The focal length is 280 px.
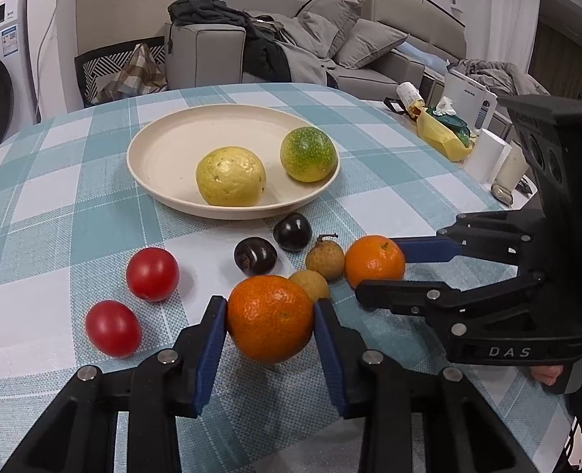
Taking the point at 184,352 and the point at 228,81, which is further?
the point at 228,81

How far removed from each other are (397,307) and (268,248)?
82 mm

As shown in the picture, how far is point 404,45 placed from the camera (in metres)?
1.50

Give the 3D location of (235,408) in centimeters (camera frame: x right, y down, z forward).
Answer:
(-2.6, 8.5, 11.5)

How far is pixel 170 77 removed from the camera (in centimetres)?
112.8

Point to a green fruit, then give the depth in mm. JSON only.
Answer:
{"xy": [307, 155], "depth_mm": 215}

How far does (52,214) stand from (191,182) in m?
0.13

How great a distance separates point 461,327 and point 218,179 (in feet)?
0.53

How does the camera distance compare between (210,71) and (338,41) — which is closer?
(210,71)

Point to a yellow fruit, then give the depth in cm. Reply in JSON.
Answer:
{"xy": [230, 175], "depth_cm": 17.0}

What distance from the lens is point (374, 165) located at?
0.31 metres

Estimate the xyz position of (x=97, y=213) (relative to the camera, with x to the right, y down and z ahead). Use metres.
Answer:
(-0.157, -0.019, 0.183)

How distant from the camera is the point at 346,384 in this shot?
0.237 feet

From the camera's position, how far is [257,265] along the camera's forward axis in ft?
0.52

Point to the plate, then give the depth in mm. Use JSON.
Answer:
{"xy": [170, 149], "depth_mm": 248}

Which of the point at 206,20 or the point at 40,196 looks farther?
the point at 206,20

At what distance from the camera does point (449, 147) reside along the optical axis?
0.57 metres

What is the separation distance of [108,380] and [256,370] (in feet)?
0.27

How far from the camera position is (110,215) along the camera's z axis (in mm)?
184

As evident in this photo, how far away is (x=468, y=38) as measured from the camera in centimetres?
216.2
